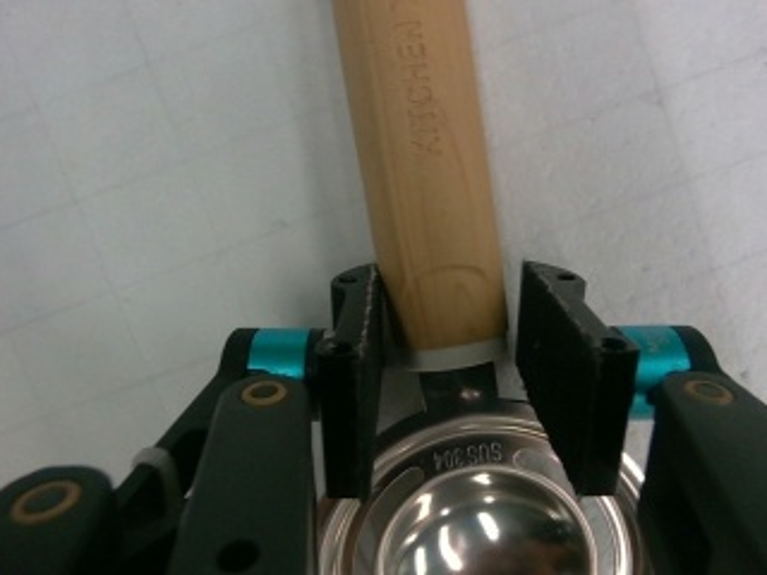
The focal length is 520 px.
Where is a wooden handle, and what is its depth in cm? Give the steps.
Pixel: (403, 37)
Endpoints: (365, 181), (486, 162)
Size in pixels = sqrt((486 - 365)**2 + (181 - 162)**2) = 122 px
Actual size ~ 2.0 cm
Depth = focal length * actual size / size in pixels = 520 * 2.0 / 122 = 8.5 cm
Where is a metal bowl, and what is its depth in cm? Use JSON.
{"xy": [473, 509], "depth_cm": 8.8}
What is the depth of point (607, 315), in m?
0.111
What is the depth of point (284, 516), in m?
0.048
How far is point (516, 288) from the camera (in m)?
0.109
